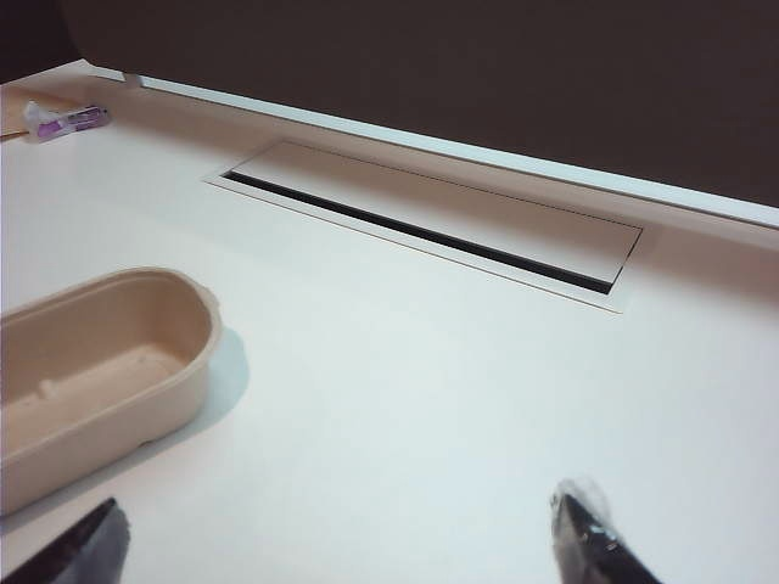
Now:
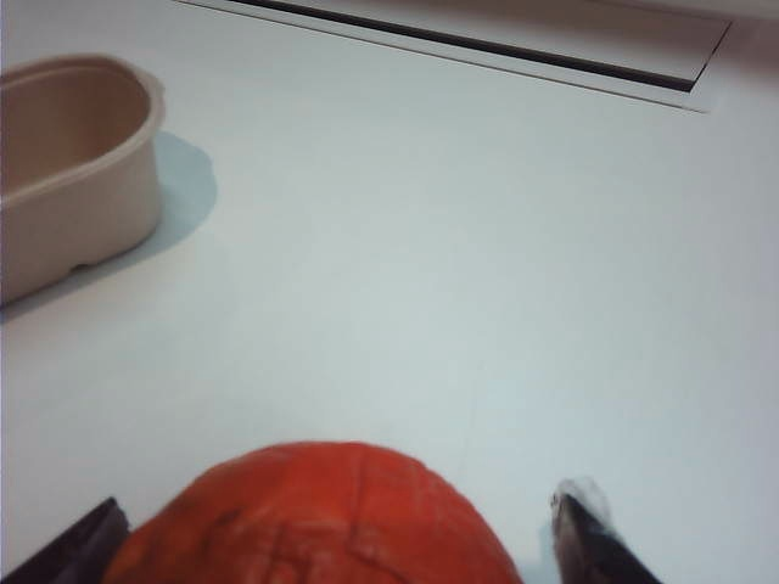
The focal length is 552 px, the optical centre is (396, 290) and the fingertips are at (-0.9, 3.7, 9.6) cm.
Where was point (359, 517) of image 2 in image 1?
out of view
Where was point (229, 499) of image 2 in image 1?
out of view
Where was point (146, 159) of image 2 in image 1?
[205, 363]
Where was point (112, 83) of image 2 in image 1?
[175, 292]
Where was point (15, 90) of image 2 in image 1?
[96, 295]
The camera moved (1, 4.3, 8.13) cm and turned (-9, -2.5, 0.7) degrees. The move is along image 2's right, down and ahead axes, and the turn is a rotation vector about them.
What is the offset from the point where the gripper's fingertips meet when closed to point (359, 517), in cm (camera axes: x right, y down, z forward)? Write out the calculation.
In image 1: out of view, so can't triangulate
Depth ~ 8.4 cm
Right of the camera = (x - centre x) * depth / focal length = (359 - 396) * 8.4 / 552 = -0.6 cm
Down from the camera = (y - centre y) * depth / focal length = (517 - 290) * 8.4 / 552 = 3.5 cm
Offset = (right, down, depth) - fingertips = (-0.6, 3.5, 8.4) - (-0.9, 3.7, 9.6) = (0.3, -0.2, -1.2) cm
If I closed now, would that point be between the fingertips? yes
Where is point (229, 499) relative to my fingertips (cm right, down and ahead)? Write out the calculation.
In image 1: out of view, so can't triangulate
Depth ~ 9.1 cm
Right of the camera = (x - centre x) * depth / focal length = (229 - 396) * 9.1 / 552 = -2.8 cm
Down from the camera = (y - centre y) * depth / focal length = (499 - 290) * 9.1 / 552 = 3.4 cm
Offset = (right, down, depth) - fingertips = (-2.8, 3.4, 9.1) - (-0.9, 3.7, 9.6) = (-1.9, -0.3, -0.5) cm
If I closed now, would that point be between the fingertips? yes
